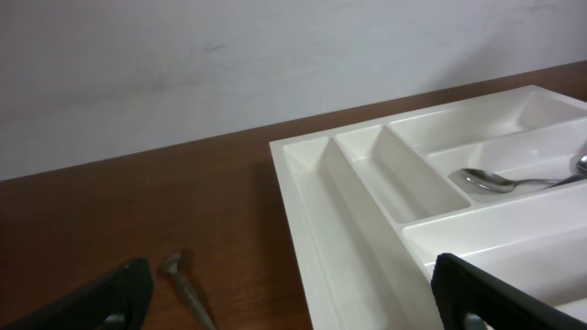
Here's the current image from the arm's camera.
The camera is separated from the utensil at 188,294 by 29.0 centimetres.
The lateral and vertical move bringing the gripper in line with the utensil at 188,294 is 10.3 centimetres to the left and 16.8 centimetres down.
